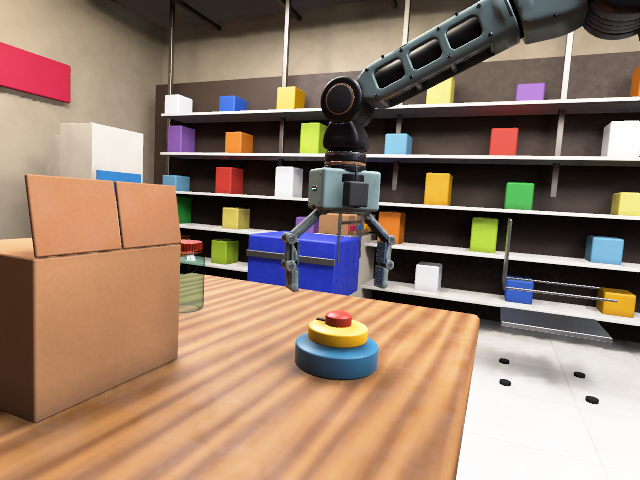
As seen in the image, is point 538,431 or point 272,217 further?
point 272,217

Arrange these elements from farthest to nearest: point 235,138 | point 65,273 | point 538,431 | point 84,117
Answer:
1. point 84,117
2. point 235,138
3. point 538,431
4. point 65,273

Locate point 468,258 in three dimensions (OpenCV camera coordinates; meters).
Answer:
(1.458, 0.182, 4.107)

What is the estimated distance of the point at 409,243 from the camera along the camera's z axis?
426.4 centimetres

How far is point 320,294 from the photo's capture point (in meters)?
1.156

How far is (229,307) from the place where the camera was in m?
0.967

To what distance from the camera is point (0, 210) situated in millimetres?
4273

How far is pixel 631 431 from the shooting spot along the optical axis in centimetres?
219.1

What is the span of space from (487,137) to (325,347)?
386.9cm

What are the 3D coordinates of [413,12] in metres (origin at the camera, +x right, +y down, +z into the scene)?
(1.042, -2.536, 4.664)

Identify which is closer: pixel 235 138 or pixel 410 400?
pixel 410 400

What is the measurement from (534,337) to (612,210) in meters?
1.269

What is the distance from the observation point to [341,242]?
300.4 centimetres

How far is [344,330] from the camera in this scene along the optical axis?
0.629 m

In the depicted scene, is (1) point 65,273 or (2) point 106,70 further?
(2) point 106,70

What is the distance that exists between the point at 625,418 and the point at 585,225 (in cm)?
189.2

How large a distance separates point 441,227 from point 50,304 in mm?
4034

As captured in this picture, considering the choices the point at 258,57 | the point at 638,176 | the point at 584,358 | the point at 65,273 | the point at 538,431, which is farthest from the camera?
the point at 258,57

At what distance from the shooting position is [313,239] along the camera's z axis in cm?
300.9

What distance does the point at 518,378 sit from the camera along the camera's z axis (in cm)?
280.6

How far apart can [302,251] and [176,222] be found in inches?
94.03

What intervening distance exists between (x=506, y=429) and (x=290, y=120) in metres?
3.733

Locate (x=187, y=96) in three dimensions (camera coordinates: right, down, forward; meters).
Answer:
(-1.679, -1.818, 5.300)
